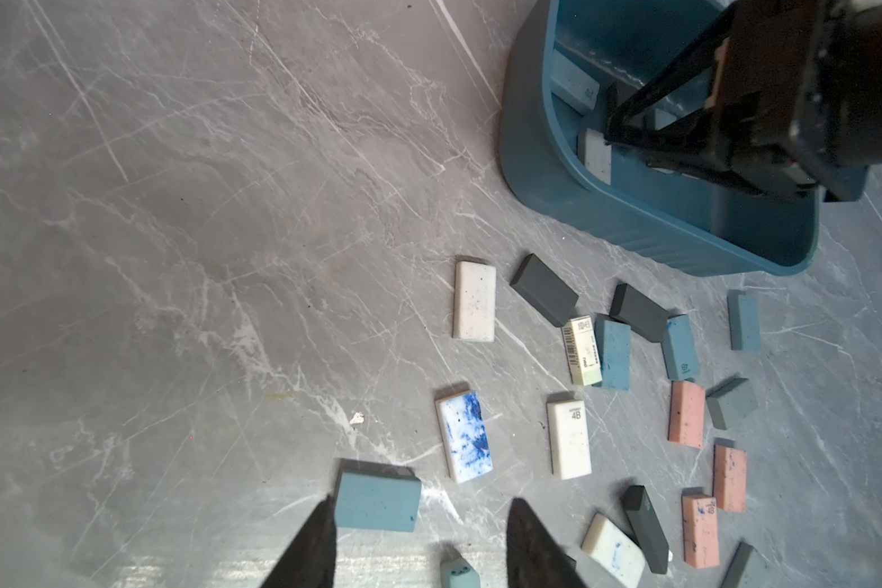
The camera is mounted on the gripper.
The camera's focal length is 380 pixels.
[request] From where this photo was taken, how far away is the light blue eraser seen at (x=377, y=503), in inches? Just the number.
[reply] 8
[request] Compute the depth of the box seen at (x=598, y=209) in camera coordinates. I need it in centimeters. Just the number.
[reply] 22
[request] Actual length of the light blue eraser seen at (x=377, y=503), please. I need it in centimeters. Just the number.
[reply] 4
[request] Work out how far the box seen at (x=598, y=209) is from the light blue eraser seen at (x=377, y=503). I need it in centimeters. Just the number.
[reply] 20
